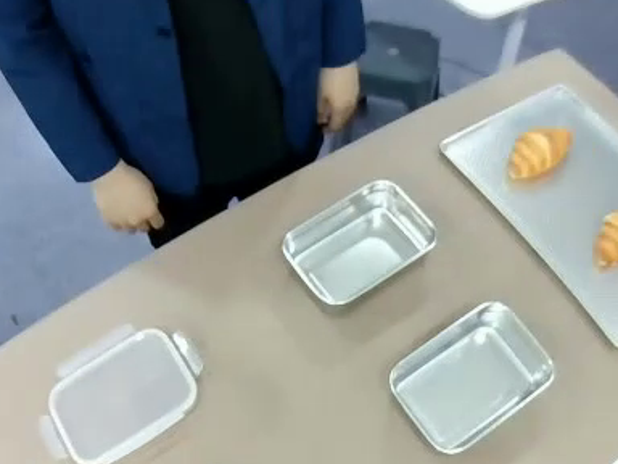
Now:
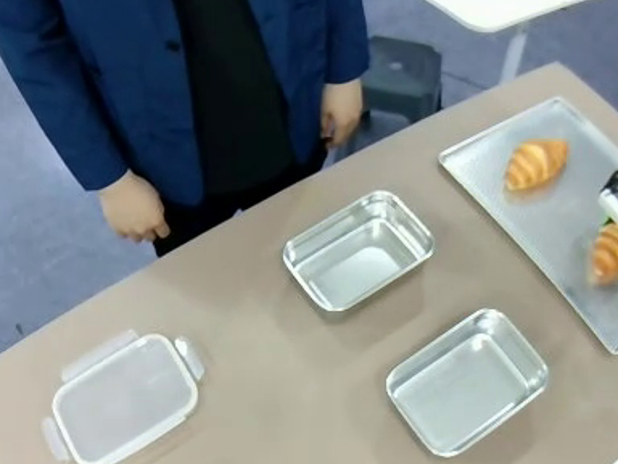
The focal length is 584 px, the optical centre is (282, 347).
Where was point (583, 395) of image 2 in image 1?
[587, 389]
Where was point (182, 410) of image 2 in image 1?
[181, 406]
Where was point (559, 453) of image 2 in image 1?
[563, 448]
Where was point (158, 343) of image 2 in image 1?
[156, 338]
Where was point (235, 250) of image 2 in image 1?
[234, 242]
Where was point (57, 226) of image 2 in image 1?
[51, 216]
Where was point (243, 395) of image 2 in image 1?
[243, 391]
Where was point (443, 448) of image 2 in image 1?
[447, 445]
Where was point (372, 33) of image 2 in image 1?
[369, 18]
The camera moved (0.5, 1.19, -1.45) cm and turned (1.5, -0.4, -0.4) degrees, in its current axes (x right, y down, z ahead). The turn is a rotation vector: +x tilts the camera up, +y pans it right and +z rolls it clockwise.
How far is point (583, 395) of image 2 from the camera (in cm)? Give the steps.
In image 1: (587, 389)
Lens distortion: too large to triangulate
Estimated depth ≈ 70.6 cm
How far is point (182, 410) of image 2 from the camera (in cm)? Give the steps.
In image 1: (181, 406)
Lens distortion: small
Without the rotation = (181, 406) rotated by (-1.5, 0.4, 0.4) degrees = (184, 421)
Parallax in y = 421 - 410 = 11 px
Pixels from centre = 421 - 347 = 74 px
Depth = (focal length · move down - pixels from centre · move ahead) / parallax = (584 · 1.19 - 74 · (-1.45)) / 11 = (694.96 - (-107.3)) / 11 = 802.26 / 11 = 72.9 cm
